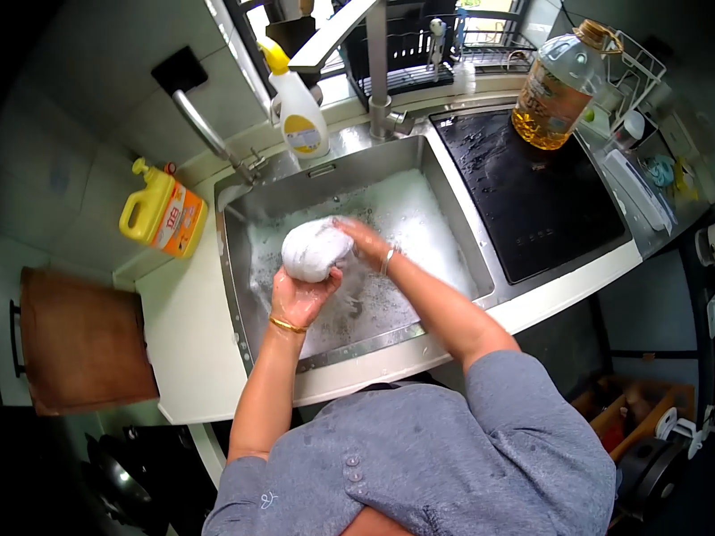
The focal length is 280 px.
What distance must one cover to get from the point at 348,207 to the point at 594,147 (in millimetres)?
746

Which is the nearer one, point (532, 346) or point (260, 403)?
point (260, 403)

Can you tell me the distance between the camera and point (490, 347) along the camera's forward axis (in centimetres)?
30.0

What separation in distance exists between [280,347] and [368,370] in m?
0.188

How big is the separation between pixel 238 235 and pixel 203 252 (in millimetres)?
108

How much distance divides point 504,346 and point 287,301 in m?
0.308

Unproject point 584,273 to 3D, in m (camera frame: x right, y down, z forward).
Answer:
(0.551, 0.012, 0.506)

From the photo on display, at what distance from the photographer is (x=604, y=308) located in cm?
109.8

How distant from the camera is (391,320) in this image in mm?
664

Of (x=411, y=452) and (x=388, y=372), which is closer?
(x=411, y=452)

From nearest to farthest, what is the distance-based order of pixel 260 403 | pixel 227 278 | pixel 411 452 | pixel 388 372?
pixel 411 452 → pixel 260 403 → pixel 388 372 → pixel 227 278

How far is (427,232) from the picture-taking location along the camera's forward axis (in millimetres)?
661

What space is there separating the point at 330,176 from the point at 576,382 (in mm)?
1480

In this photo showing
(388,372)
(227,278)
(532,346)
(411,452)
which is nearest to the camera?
(411,452)

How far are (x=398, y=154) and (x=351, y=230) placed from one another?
300 millimetres

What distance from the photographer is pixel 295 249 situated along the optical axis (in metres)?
0.397

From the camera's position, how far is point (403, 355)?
48.5 cm

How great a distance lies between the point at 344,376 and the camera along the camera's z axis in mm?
486

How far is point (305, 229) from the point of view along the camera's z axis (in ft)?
1.382

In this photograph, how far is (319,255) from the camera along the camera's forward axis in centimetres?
38.7

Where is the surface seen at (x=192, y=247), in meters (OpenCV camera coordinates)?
(-0.393, -0.047, 0.568)

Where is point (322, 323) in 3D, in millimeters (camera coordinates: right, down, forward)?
(-88, 138, 672)
